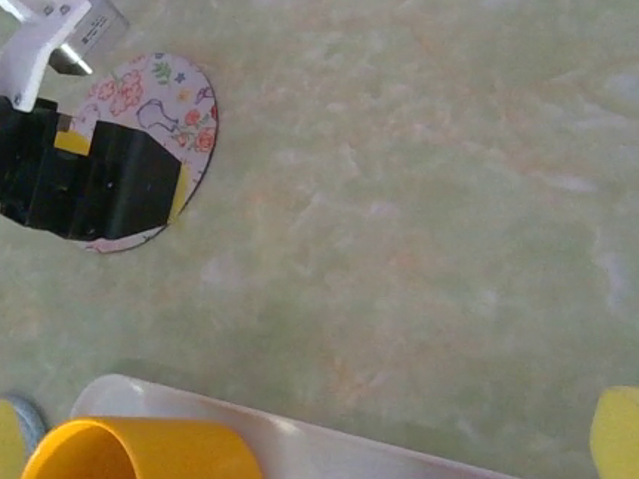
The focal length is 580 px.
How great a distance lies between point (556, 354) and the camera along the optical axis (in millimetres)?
271

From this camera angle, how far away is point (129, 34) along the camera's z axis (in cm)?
50.2

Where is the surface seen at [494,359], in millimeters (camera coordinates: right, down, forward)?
(83, 57, 283)

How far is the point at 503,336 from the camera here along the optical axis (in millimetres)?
284

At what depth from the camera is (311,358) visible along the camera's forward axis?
1.073 ft

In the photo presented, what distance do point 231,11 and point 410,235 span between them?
251mm

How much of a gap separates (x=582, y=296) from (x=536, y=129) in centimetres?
9.0

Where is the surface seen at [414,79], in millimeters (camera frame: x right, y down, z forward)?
(58, -98, 348)

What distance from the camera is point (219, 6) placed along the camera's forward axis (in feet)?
1.495

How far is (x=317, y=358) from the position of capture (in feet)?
1.068

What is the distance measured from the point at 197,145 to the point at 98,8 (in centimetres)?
12.7

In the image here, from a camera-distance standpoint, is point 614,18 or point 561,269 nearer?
point 561,269

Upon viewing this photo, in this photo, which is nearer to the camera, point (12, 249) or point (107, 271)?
point (107, 271)

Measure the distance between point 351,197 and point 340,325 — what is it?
7.6 centimetres

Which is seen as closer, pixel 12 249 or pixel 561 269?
pixel 561 269

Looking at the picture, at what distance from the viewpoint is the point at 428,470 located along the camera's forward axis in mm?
278

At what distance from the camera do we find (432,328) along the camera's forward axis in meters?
0.301

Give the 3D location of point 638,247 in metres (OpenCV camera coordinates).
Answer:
(0.145, 0.003, 0.268)

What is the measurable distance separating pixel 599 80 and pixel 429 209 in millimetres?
109

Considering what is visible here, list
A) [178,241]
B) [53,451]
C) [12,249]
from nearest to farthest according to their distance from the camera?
[53,451] < [178,241] < [12,249]

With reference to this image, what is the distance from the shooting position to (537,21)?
0.322 m

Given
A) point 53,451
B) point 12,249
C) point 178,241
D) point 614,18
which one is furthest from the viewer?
point 12,249

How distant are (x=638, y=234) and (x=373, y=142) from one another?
14.9 centimetres
